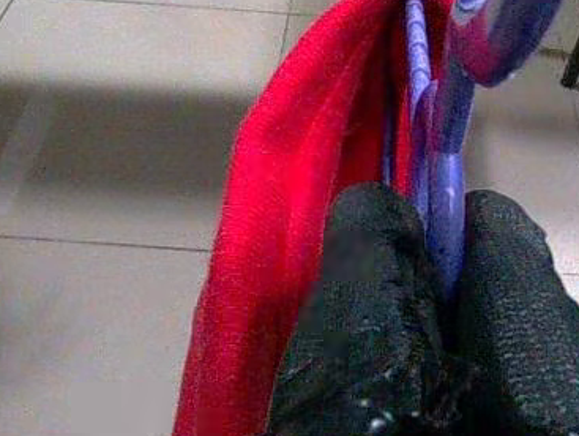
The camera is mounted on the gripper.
Q: what is distance of the point at (253, 359) to the camera
Roughly is fine.
A: About 12cm
Q: what is distance of the point at (10, 346) to the camera
Roughly is fine.
A: About 91cm
Q: what is distance of the point at (390, 154) to the camera
Roughly is fine.
A: About 15cm
Q: what is distance of the point at (379, 3) to the camera
Roughly is fine.
A: About 13cm
